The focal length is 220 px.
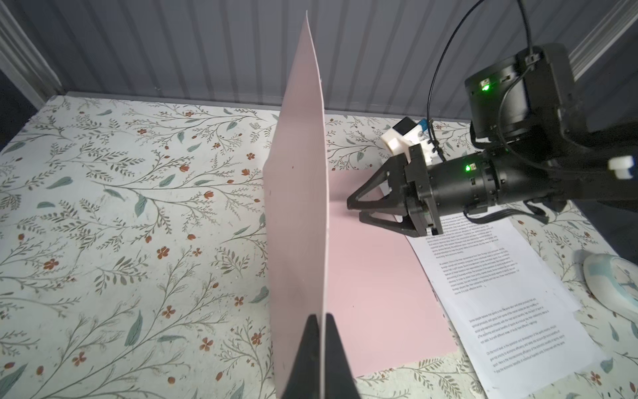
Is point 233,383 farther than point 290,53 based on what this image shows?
No

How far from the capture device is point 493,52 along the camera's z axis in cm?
52.9

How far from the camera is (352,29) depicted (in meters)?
0.46

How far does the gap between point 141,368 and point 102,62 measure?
1.804ft

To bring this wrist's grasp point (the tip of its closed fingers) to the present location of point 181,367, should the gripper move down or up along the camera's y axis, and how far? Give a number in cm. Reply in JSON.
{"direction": "down", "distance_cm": 12.5}

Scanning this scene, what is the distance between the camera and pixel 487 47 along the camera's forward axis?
51.8cm

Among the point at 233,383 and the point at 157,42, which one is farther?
the point at 157,42

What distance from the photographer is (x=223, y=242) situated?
336 mm

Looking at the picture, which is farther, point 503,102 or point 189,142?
point 189,142

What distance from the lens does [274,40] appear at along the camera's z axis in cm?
46.3

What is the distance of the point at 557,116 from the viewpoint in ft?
0.59

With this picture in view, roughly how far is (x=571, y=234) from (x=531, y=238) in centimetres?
10.3

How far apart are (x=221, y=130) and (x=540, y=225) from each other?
0.68 metres

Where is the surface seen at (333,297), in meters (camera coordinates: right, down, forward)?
(0.020, 0.130, 0.317)

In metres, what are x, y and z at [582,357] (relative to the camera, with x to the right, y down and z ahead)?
(0.378, 0.212, 0.322)

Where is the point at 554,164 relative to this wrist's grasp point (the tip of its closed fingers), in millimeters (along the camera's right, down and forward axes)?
(196, -78, 91)

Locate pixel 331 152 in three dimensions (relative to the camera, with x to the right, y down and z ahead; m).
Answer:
(0.025, -0.093, 0.481)

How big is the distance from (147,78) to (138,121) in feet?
0.38

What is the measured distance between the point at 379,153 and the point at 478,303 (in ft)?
1.03

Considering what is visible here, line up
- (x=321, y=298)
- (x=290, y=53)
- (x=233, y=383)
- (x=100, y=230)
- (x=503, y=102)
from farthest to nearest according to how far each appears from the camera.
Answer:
1. (x=290, y=53)
2. (x=100, y=230)
3. (x=233, y=383)
4. (x=503, y=102)
5. (x=321, y=298)

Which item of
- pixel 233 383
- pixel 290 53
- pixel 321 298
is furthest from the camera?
pixel 290 53

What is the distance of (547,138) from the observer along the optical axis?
0.20 meters

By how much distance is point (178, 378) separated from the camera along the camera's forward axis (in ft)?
0.81

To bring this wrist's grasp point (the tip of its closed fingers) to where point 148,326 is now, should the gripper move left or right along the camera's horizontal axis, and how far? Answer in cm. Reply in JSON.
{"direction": "left", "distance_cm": 20.4}

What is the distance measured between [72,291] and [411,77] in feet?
2.35

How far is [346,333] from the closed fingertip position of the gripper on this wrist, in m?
0.23

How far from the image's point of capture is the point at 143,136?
427 millimetres
